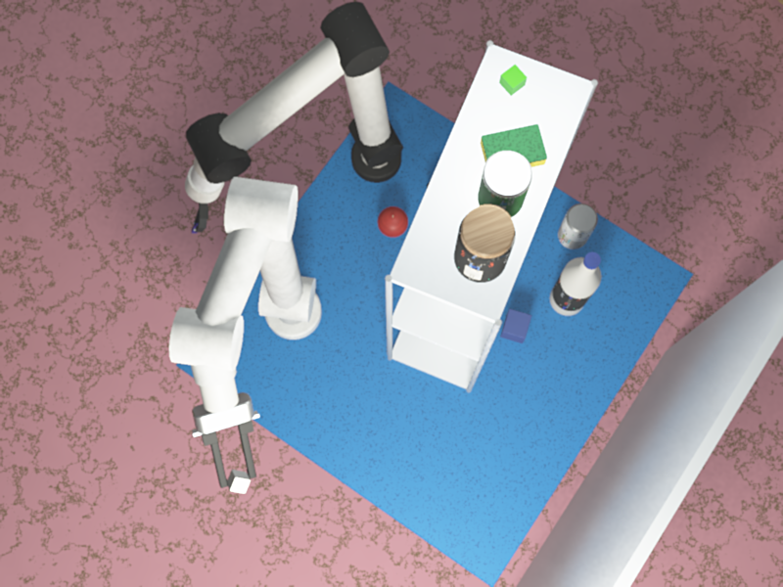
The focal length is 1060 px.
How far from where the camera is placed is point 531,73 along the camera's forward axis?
67.56 inches

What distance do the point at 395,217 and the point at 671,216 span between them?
1059mm

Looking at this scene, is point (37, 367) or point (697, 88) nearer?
point (37, 367)

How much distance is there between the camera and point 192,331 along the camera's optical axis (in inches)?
66.16

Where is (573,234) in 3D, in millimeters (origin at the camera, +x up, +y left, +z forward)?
(124, -381, 2224)

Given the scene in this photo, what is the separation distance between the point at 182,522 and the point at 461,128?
60.53 inches

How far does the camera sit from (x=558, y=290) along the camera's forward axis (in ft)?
7.155

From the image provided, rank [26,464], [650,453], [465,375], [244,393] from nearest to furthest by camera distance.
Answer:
[244,393]
[650,453]
[465,375]
[26,464]

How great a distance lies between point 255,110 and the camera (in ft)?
5.974

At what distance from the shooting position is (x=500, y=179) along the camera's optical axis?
1.554 m

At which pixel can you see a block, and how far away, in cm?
[238, 480], 183.2 cm

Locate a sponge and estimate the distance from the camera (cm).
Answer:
[517,142], 165.5 cm

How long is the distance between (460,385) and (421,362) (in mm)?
96

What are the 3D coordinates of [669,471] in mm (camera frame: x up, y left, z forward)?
(-294, -461, 1758)

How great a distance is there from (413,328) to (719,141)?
1512 millimetres

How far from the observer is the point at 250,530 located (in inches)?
109.24

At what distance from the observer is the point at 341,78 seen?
121.77 inches

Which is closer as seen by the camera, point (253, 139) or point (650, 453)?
point (253, 139)

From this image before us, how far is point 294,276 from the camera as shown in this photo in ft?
6.431
